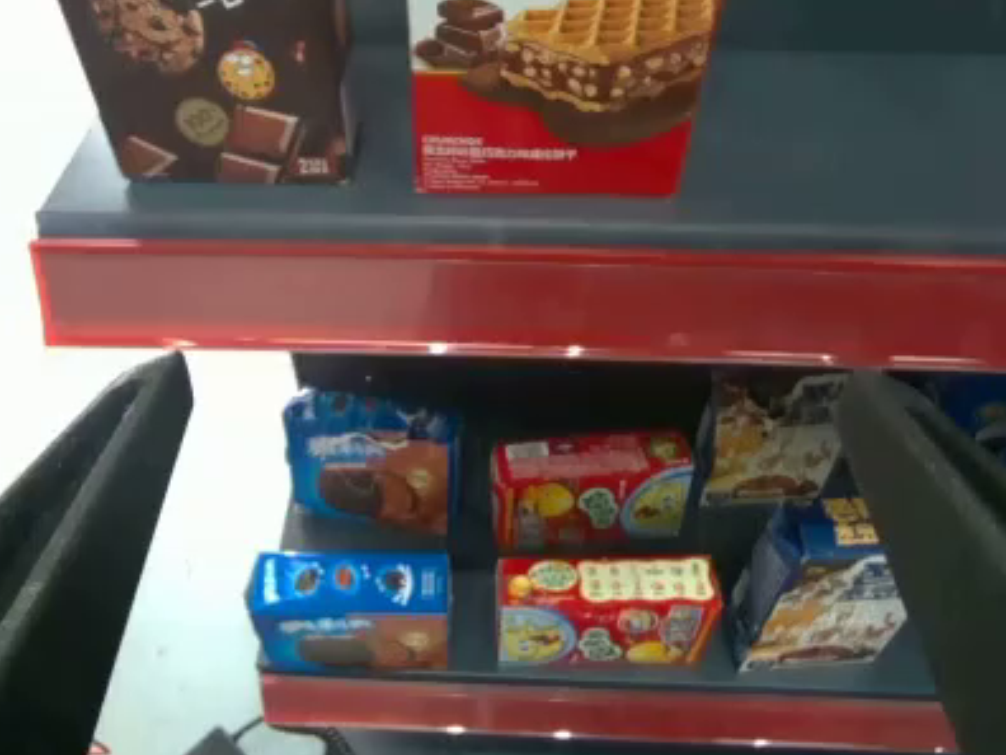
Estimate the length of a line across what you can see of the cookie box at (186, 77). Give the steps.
Actual size ~ 8.2 cm
Edges: (87, 77), (341, 77)
Size in pixels = 341 - 87 = 254 px
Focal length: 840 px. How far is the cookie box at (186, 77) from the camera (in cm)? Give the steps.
Depth = focal length * actual size / size in pixels = 840 * 8.2 / 254 = 27.1 cm
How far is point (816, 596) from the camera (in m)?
0.519
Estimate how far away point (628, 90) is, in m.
0.260
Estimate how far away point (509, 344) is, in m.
0.288
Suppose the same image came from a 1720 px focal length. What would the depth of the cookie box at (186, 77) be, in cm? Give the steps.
Depth = focal length * actual size / size in pixels = 1720 * 8.2 / 254 = 55.5 cm
